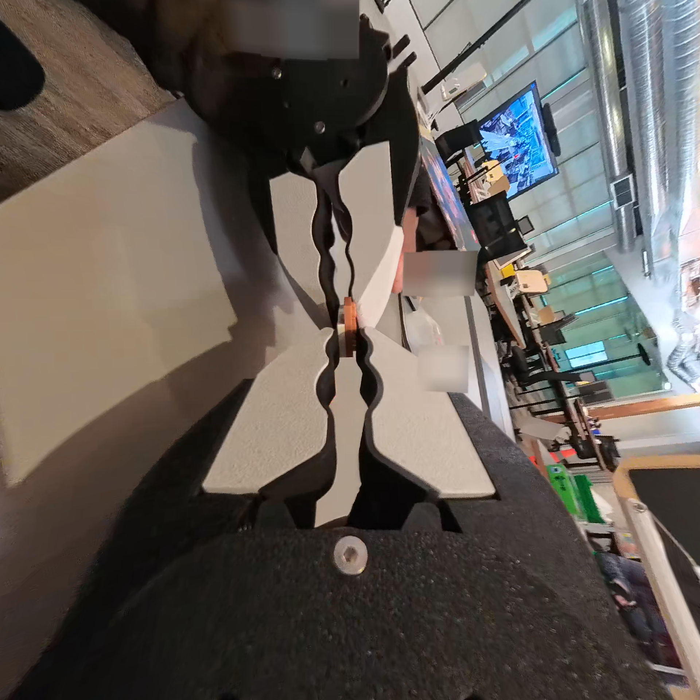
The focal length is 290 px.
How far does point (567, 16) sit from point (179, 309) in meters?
7.125

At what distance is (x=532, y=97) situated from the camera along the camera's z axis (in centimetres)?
451.3

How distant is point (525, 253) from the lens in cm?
252.1

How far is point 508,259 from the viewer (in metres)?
2.497

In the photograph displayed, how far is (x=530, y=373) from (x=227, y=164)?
4676 millimetres

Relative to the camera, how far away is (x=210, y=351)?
0.168 meters

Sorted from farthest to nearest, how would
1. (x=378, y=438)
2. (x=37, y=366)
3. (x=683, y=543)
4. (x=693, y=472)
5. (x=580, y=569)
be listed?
(x=693, y=472) → (x=683, y=543) → (x=37, y=366) → (x=378, y=438) → (x=580, y=569)

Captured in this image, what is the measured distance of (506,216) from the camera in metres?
1.991

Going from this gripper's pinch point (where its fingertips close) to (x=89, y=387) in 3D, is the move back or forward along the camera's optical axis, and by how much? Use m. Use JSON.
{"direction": "back", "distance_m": 0.022}

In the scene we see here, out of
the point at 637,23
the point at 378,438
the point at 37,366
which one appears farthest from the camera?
the point at 637,23

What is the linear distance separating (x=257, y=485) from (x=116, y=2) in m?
0.294

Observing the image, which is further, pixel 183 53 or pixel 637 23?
pixel 637 23

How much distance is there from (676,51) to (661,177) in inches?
75.35

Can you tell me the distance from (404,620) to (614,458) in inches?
272.11

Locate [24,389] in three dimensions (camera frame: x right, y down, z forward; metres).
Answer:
(-0.119, 0.014, 0.108)

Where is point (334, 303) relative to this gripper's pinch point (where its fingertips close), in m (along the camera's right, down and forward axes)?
(-0.007, -0.015, 0.004)

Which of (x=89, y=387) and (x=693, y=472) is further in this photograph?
(x=693, y=472)

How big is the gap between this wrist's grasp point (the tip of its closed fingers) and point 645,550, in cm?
53.6

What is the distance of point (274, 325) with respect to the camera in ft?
0.696

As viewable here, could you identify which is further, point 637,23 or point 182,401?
point 637,23

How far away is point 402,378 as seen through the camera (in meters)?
0.097

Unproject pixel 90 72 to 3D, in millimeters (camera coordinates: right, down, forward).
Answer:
(-920, -983, 1040)

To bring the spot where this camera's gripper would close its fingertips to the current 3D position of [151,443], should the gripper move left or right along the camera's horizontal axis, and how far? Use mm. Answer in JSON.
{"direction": "left", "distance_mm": 89}

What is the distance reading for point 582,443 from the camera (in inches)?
195.78

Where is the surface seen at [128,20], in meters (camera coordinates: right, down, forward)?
(-0.141, -0.210, 0.187)

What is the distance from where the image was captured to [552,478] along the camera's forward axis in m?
1.462

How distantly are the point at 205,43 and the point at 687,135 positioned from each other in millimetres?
5920
